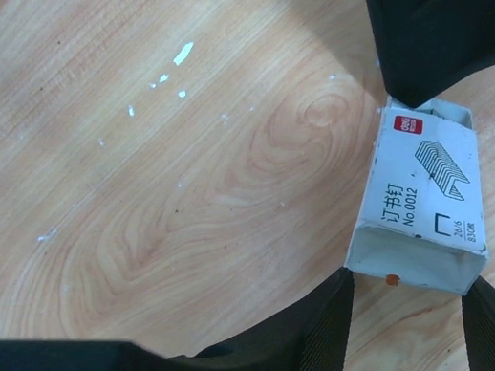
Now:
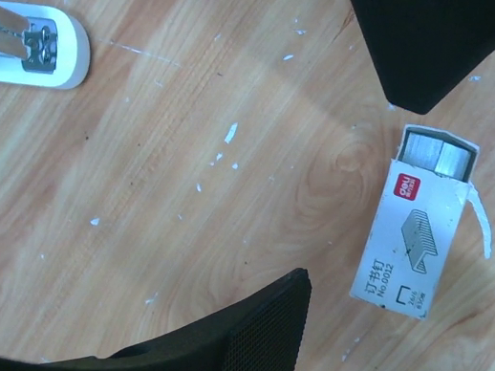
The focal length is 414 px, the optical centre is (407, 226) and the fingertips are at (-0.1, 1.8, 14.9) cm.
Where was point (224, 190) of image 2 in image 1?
[163, 120]
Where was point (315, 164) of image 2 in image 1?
[280, 111]
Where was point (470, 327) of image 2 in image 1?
[424, 322]
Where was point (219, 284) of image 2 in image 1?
[139, 232]
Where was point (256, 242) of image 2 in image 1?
[194, 188]
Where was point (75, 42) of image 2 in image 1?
out of view
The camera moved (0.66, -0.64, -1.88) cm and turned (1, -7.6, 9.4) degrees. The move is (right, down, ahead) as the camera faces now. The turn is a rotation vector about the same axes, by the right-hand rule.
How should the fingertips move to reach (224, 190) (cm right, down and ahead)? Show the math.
In image 1: (163, 120)
Lens distortion: small
With the camera's turn undone = (163, 120) rotated by (-1, 7.6, -9.4) degrees = (220, 168)
Shift in y = 168 - 190 = -22 px
Pixels from centre = 168 - 226 = -58 px
Depth = (focal length * move down - pixels from centre * move ahead) / shift = (414 * (-0.64) - (-58) * (-1.88)) / (-22) = (-264.96 - 109.04) / (-22) = -374 / (-22) = 17.0 cm
Right of the camera = (x - centre x) * depth / focal length = (224 - 407) * 17.0 / 414 = -7.5 cm
Down from the camera = (y - centre y) * depth / focal length = (190 - 226) * 17.0 / 414 = -1.5 cm
Offset = (right, down, depth) - fingertips = (-7.5, -1.5, 17.0) - (-0.1, 1.8, 14.9) = (-7.4, -3.3, 2.1) cm
Between the fingers? no
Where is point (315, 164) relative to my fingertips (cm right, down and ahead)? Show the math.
In image 1: (280, 111)
Lens distortion: small
With the camera's turn undone = (280, 111) rotated by (-1, 7.6, -9.4) degrees = (323, 139)
Shift in y = 139 - 164 = -25 px
Pixels from centre = 139 - 226 = -87 px
Depth = (focal length * move down - pixels from centre * move ahead) / shift = (414 * (-0.64) - (-87) * (-1.88)) / (-25) = (-264.96 - 163.56) / (-25) = -428.52 / (-25) = 17.1 cm
Right of the camera = (x - centre x) * depth / focal length = (315 - 407) * 17.1 / 414 = -3.8 cm
Down from the camera = (y - centre y) * depth / focal length = (164 - 226) * 17.1 / 414 = -2.6 cm
Offset = (right, down, depth) - fingertips = (-3.8, -2.6, 17.1) - (-0.1, 1.8, 14.9) = (-3.7, -4.4, 2.2) cm
Between the fingers? no
